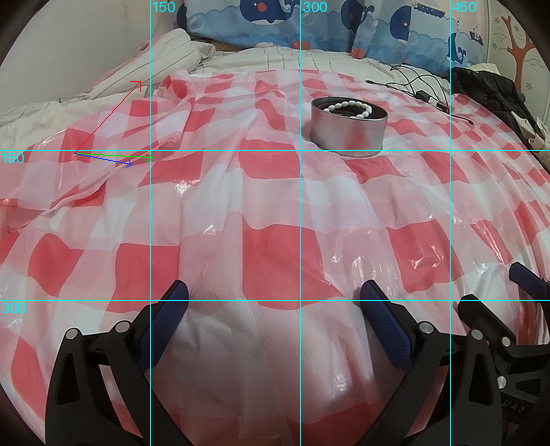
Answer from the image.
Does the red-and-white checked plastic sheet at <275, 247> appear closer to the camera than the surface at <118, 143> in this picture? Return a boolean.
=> True
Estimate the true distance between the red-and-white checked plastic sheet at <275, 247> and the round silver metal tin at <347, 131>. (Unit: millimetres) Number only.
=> 169
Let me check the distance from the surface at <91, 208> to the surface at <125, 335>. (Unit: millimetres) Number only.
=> 180
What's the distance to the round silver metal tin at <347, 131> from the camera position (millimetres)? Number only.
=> 213
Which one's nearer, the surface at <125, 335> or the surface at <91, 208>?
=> surface at <125, 335>
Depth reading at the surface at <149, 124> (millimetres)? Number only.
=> 230
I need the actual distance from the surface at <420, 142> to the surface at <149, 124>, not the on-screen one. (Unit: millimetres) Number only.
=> 373
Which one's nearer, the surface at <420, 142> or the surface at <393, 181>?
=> surface at <393, 181>
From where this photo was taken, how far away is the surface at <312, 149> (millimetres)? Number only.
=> 216
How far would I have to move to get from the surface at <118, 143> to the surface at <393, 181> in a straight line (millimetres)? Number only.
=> 318
